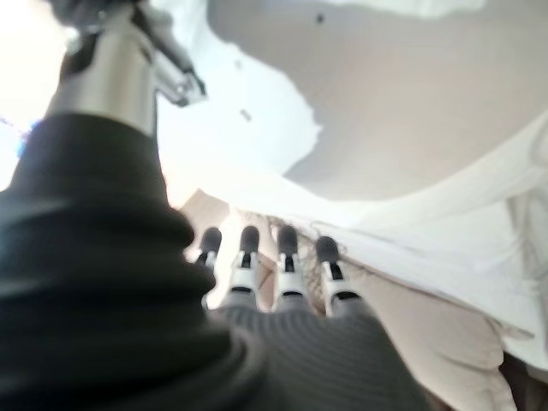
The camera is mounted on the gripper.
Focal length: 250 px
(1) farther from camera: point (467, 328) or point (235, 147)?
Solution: Point (467, 328)
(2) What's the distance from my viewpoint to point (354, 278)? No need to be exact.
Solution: About 92 centimetres
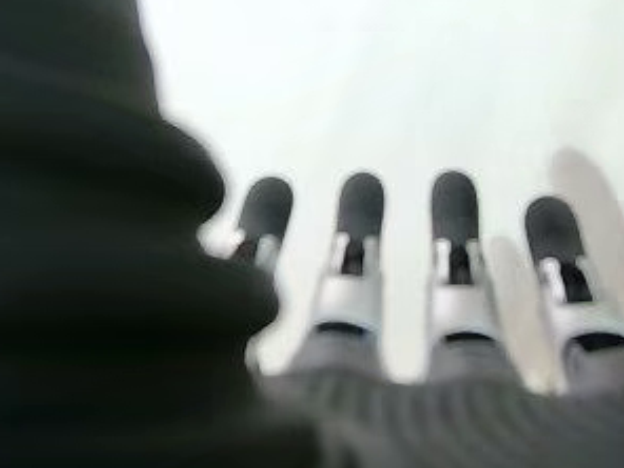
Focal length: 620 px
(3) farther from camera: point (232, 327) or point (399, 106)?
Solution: Point (399, 106)
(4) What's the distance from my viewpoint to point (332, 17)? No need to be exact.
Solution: About 24 centimetres
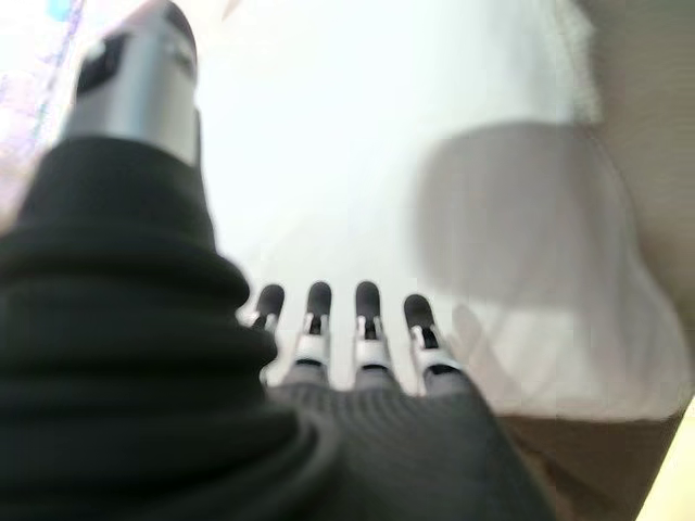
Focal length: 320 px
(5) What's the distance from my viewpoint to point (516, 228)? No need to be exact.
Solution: About 26 centimetres
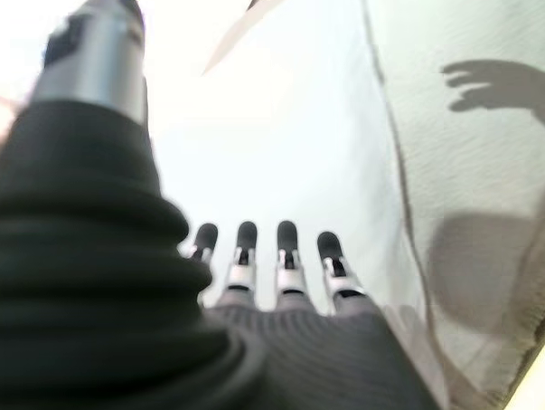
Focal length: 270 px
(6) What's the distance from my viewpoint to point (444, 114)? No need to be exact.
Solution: About 38 centimetres
